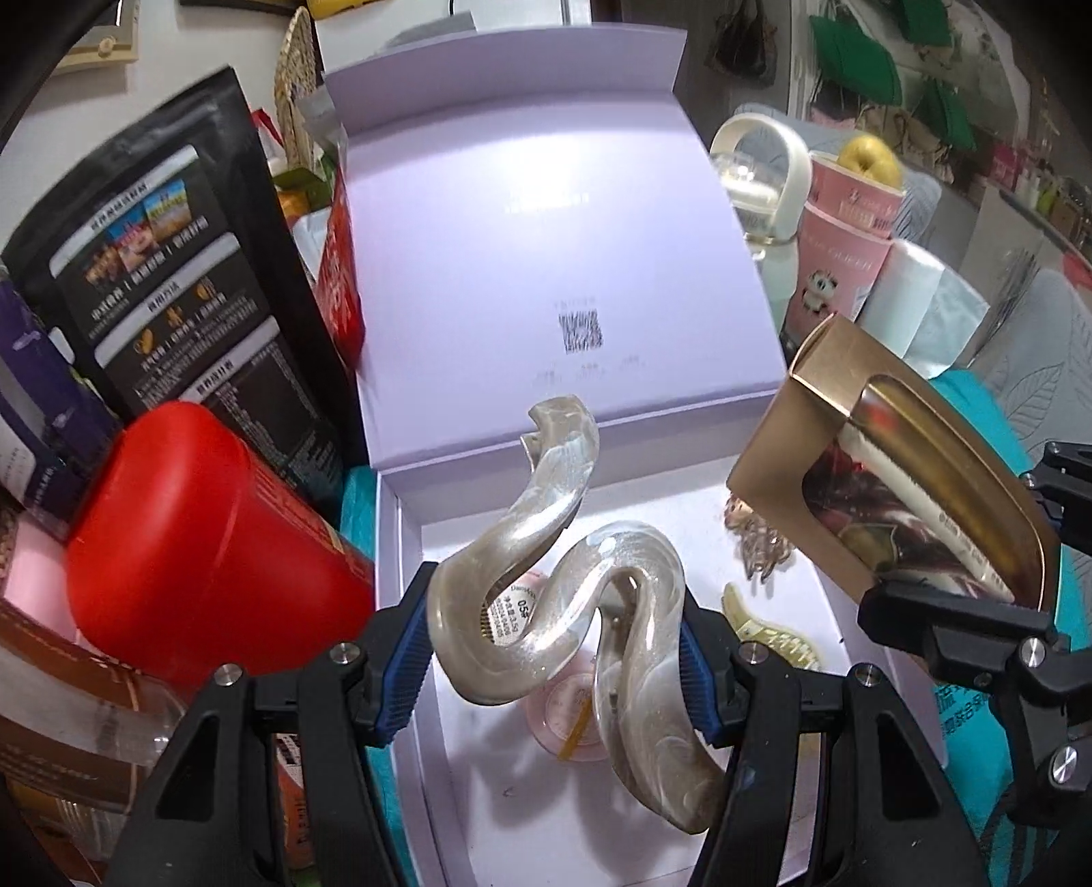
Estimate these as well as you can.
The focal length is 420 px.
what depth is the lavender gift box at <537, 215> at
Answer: 19.2 cm from the camera.
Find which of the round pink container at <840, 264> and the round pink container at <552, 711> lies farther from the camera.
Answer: The round pink container at <840, 264> is more distant.
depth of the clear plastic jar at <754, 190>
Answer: About 19.6 cm.
